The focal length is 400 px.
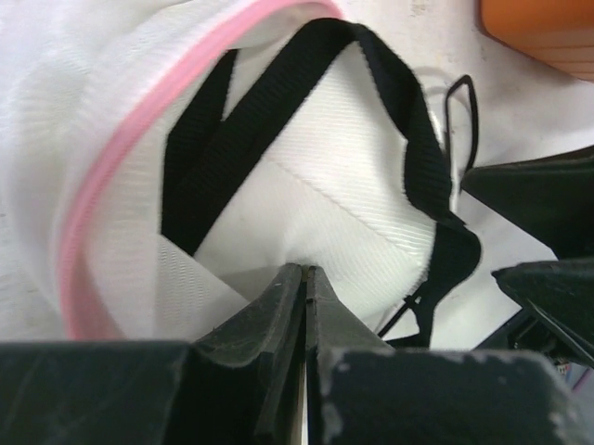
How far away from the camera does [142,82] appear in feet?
0.312

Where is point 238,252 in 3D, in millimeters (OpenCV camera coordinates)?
(-20, 11, 142)

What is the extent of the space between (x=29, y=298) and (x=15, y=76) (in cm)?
7.1

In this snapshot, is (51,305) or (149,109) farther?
(51,305)

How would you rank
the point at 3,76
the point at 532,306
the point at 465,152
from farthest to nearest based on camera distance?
the point at 465,152 → the point at 532,306 → the point at 3,76

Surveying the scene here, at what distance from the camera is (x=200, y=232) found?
13.4cm

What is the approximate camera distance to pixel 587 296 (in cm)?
14.3

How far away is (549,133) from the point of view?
0.358m

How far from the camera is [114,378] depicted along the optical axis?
0.032m

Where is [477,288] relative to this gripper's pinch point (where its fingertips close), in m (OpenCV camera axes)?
(0.140, 0.034, 0.161)

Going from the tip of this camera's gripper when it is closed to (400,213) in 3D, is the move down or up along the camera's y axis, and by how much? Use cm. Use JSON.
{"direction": "up", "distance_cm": 2.2}

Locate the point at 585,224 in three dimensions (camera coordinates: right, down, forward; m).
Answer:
(0.170, 0.001, 0.225)

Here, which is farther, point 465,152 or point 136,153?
point 465,152

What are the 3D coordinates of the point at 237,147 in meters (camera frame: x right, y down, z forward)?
(-0.019, -0.024, 0.132)

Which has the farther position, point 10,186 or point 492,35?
point 492,35

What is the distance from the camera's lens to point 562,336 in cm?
15.3

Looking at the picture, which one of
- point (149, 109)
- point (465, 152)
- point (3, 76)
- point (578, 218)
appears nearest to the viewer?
point (149, 109)

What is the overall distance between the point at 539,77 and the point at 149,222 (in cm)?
35.8

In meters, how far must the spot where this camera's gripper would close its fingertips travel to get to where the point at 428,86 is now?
0.164

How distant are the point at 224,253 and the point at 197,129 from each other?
0.140 feet

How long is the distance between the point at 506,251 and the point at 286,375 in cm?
30.8

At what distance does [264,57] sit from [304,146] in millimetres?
33

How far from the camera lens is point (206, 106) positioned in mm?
135

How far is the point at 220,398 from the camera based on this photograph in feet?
0.151

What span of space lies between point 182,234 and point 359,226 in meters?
0.060

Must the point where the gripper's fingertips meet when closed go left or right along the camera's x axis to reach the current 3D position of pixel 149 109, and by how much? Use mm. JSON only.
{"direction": "left", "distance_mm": 37}

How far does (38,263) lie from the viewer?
0.446 feet
